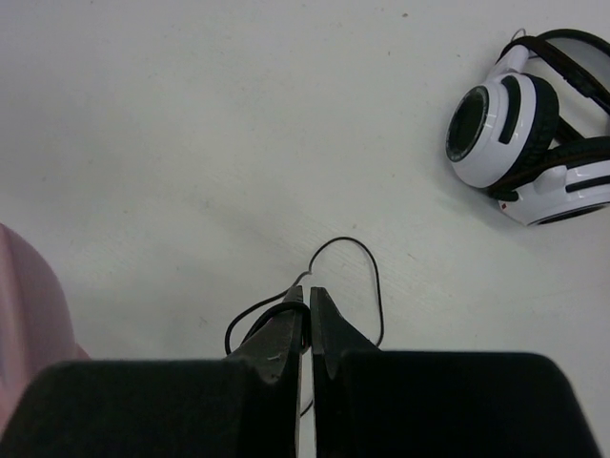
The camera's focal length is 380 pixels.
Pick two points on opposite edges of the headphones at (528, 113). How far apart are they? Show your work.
Real size ~ 17.3 cm
Edge pixels: (528, 35), (528, 224)
Size in the image = 224 - 35 = 189 px
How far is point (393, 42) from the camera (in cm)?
38.5
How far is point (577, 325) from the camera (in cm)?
36.0
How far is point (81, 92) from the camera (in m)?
0.369
